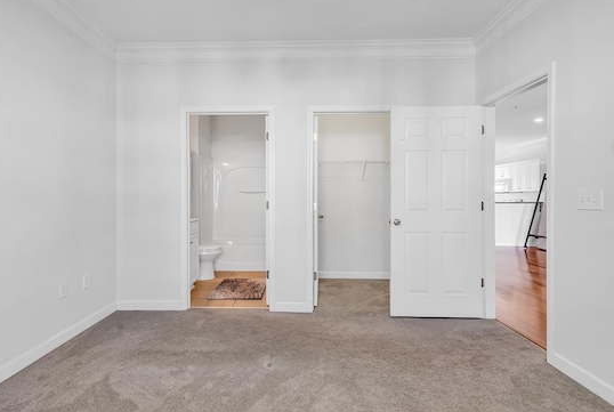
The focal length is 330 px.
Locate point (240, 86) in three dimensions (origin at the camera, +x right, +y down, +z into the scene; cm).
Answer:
(-67, -119, 326)

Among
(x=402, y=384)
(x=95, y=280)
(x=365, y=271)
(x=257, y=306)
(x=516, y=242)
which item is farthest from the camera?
(x=516, y=242)

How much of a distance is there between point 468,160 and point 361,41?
4.94 ft

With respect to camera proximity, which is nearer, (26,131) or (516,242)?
(26,131)

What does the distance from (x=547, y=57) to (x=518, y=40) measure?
0.40 m

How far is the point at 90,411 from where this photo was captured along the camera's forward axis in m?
1.63

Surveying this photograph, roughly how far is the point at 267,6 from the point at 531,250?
7734 millimetres

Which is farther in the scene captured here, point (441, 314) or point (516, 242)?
point (516, 242)

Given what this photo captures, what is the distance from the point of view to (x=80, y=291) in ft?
8.71

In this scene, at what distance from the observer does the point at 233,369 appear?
2105mm

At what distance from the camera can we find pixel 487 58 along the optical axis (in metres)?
3.12

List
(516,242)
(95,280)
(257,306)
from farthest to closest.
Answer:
1. (516,242)
2. (257,306)
3. (95,280)

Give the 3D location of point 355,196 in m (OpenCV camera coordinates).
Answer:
(0.68, -0.13, 4.77)

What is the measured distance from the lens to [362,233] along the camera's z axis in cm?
474

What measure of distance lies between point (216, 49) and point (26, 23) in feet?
4.95

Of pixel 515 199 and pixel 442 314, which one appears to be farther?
pixel 515 199

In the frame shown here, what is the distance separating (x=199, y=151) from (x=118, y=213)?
1.75 meters

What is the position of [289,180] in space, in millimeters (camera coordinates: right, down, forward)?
(-185, -248, 3282)

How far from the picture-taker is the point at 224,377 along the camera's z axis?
200cm

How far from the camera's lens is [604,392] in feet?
6.30

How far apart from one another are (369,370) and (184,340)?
1420 mm

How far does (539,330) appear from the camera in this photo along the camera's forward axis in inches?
114

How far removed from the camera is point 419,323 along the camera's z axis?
3.03m
